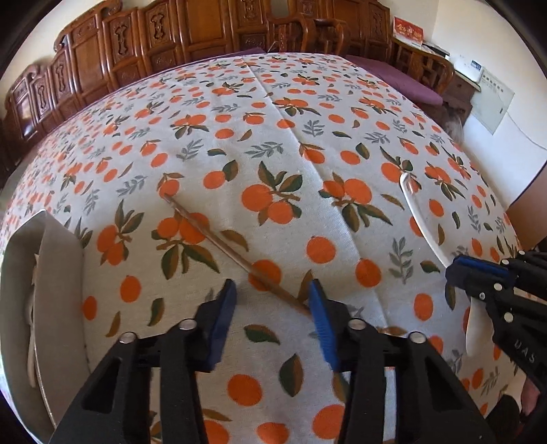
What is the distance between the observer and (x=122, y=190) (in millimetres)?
173

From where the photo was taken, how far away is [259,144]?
0.199m

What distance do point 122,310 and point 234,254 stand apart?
0.097 metres

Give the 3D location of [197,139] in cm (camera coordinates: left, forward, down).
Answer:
(8.4, 20.6, -10.3)

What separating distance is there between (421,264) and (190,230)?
0.183 m

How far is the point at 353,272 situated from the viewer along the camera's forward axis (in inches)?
5.28

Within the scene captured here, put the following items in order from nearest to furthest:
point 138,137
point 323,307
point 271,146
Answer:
point 323,307, point 271,146, point 138,137

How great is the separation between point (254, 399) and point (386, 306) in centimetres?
10.3

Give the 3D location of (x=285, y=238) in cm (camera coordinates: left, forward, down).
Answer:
(-0.9, 14.6, 0.5)

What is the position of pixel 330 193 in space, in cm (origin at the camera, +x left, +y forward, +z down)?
(-4.7, 16.6, -3.2)

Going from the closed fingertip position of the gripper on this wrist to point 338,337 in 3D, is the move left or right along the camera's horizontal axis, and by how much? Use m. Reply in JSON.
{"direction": "right", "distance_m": 0.026}

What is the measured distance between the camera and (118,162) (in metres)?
0.196

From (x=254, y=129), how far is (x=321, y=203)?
0.121 metres

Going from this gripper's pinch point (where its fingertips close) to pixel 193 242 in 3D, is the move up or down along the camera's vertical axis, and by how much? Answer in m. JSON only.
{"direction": "up", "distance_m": 0.028}

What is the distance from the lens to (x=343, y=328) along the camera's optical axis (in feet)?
0.253

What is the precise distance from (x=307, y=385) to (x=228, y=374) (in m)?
0.047

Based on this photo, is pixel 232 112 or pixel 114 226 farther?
pixel 232 112

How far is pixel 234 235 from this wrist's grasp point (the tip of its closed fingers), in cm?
4.6

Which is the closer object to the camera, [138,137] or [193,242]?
[193,242]

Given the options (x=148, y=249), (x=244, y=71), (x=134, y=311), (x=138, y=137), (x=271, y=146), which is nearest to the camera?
(x=134, y=311)

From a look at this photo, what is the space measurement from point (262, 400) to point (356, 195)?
0.550 ft

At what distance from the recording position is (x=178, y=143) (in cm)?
20.4

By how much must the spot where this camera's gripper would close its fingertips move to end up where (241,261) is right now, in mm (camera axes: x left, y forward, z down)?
(21, 7, -15)

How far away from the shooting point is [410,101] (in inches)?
11.71

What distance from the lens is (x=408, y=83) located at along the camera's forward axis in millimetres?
631

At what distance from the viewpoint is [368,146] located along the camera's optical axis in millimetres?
202

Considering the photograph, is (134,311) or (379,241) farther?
(379,241)
